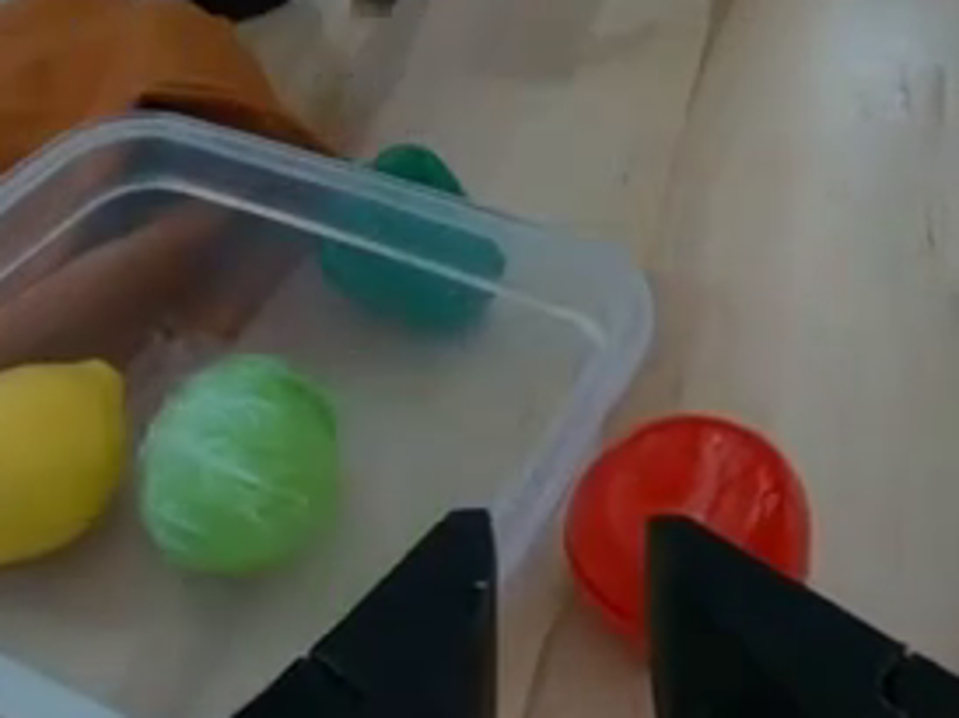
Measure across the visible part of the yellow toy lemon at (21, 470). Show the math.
Actual span ≈ 4.6 cm
Edges: (21, 366), (21, 558)
Span in pixels = 558 − 366 = 192 px
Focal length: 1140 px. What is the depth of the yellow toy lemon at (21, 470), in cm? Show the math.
Distance from the camera = focal length × actual span ÷ span in pixels = 1140 × 4.6 ÷ 192 = 27.3 cm
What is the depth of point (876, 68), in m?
0.441
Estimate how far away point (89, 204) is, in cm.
30.4
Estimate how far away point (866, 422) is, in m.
0.312
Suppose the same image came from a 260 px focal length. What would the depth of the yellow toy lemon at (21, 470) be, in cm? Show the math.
Distance from the camera = focal length × actual span ÷ span in pixels = 260 × 4.6 ÷ 192 = 6.2 cm
